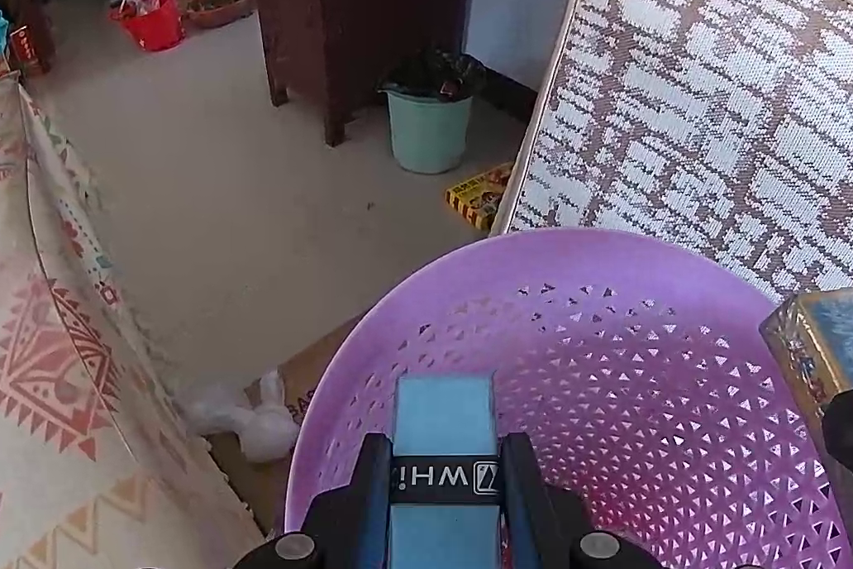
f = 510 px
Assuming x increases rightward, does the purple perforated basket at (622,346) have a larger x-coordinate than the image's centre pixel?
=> yes
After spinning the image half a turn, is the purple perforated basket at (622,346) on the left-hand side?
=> yes
